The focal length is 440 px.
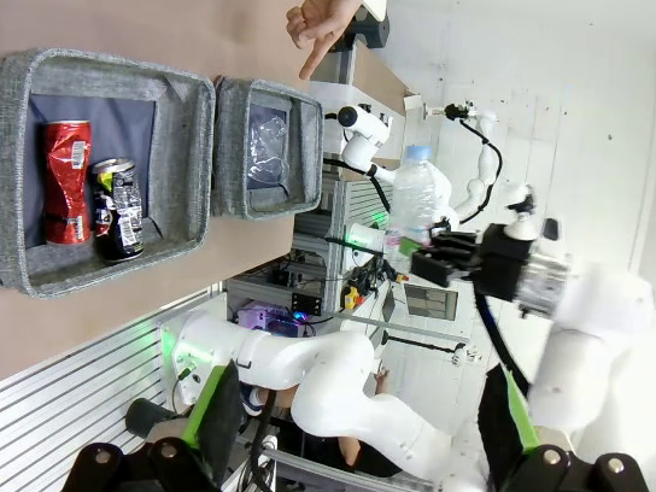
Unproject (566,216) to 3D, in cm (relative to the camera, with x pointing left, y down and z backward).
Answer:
(-191.5, -25.7, -317.8)

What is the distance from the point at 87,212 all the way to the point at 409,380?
378.7 centimetres

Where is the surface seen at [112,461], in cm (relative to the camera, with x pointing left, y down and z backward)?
(5.1, 5.0, -8.6)

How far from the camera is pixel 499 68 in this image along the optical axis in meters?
3.132

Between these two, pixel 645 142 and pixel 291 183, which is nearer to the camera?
pixel 291 183

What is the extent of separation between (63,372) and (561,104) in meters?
3.564

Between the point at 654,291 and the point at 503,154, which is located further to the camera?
the point at 503,154

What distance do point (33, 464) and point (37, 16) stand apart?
637 millimetres

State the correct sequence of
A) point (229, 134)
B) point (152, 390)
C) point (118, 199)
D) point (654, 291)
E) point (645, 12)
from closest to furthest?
1. point (118, 199)
2. point (229, 134)
3. point (152, 390)
4. point (645, 12)
5. point (654, 291)

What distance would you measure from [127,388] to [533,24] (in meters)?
3.593

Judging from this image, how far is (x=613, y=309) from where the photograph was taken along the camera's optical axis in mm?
432

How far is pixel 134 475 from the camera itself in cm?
8.6

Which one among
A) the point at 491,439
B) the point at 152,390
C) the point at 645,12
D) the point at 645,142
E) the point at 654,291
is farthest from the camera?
the point at 645,142

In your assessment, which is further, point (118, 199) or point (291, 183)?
point (291, 183)

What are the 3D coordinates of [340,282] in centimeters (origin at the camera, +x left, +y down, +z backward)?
(-5.7, 16.5, -197.2)

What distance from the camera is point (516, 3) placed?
277.9 cm

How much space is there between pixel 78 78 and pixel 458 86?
11.103ft

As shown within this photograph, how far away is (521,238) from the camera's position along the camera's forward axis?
19.34 inches

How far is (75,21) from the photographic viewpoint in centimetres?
37.3

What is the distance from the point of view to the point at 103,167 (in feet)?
1.412

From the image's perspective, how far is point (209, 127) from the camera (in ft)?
1.762

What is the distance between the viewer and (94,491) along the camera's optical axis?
77 millimetres

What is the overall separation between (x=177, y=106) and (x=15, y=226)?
0.297 meters
